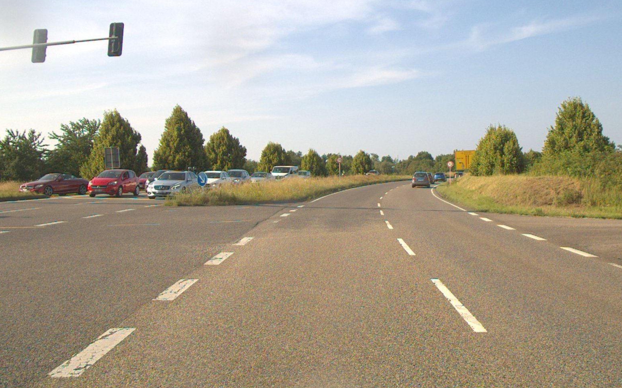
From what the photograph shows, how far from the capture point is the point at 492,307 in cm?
743

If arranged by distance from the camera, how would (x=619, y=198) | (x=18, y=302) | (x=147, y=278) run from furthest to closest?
(x=619, y=198) → (x=147, y=278) → (x=18, y=302)

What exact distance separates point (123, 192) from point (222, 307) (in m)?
30.6

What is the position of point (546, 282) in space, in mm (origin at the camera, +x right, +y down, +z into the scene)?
(3414, 1227, 9250)

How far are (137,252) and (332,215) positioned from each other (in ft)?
38.2

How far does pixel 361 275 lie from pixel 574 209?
1992cm

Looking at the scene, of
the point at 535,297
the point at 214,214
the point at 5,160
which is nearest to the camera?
the point at 535,297

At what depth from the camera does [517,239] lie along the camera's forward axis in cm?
1580

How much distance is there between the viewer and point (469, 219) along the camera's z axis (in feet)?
72.2

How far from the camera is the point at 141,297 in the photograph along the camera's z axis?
802 cm

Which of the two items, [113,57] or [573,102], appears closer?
[113,57]

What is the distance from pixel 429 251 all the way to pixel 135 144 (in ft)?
193

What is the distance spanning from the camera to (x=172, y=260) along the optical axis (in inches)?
441

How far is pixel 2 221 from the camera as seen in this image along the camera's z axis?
63.0 ft

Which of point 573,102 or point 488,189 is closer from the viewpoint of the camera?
point 488,189

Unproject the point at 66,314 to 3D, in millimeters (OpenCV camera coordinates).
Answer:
(-2572, 1211, 6993)

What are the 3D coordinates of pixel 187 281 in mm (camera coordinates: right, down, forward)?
(-1726, 1161, 9183)

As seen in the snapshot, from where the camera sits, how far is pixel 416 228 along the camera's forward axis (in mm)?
18060

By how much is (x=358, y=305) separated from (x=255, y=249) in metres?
5.52

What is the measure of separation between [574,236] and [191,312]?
40.4 feet

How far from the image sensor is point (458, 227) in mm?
18628

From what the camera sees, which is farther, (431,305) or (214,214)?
(214,214)

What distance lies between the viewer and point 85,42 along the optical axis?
2813 cm
